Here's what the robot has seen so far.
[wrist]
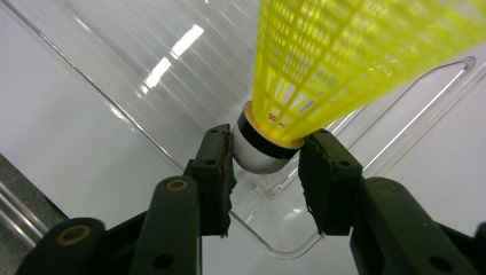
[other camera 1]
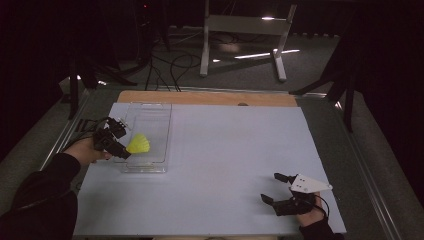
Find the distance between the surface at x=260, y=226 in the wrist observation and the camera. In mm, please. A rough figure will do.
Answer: 179 mm
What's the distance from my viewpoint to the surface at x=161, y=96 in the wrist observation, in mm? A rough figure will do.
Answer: 168 mm
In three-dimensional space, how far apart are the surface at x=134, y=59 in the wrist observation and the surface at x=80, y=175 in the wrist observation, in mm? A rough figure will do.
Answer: 89 mm
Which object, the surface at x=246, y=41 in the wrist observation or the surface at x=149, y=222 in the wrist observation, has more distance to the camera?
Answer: the surface at x=246, y=41 in the wrist observation
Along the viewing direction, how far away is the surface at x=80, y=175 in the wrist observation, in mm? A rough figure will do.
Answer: 172 mm
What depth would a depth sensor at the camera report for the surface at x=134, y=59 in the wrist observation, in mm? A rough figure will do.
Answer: 165 mm
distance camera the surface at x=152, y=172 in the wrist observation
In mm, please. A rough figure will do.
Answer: 173 mm
